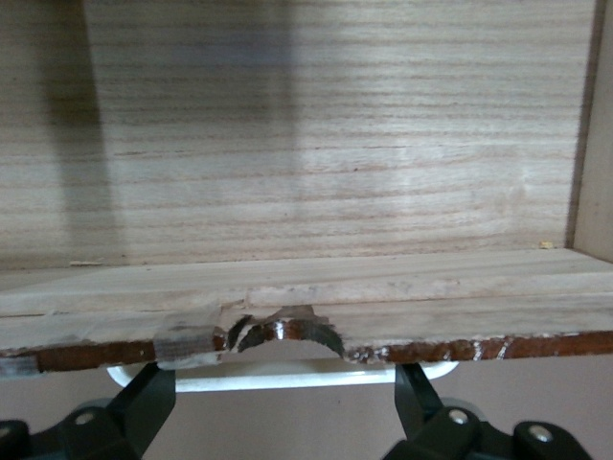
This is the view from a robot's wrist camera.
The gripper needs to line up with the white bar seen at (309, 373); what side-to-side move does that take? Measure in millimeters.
10 mm right

